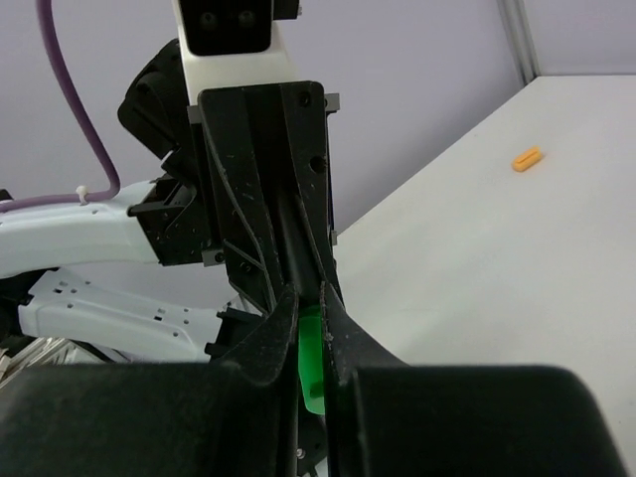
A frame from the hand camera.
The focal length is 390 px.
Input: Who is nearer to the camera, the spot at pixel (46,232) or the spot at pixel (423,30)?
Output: The spot at pixel (46,232).
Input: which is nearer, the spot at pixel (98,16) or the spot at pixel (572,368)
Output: The spot at pixel (572,368).
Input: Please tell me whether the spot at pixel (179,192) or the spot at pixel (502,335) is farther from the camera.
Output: The spot at pixel (502,335).
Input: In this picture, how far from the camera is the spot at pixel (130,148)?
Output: 62.1 cm.
